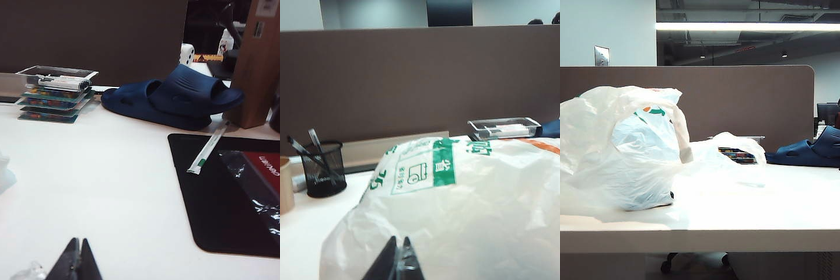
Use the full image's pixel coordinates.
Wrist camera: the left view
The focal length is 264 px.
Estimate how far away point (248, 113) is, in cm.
56.7
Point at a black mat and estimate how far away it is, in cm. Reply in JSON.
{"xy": [217, 198], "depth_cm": 36.2}
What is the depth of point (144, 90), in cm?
59.1
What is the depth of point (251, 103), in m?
0.56
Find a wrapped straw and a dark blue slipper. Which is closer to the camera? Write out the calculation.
Wrapped straw: at (208, 150), depth ≈ 46.6 cm
Dark blue slipper: at (176, 96), depth ≈ 54.6 cm
Depths: 46.6 < 54.6
Answer: wrapped straw
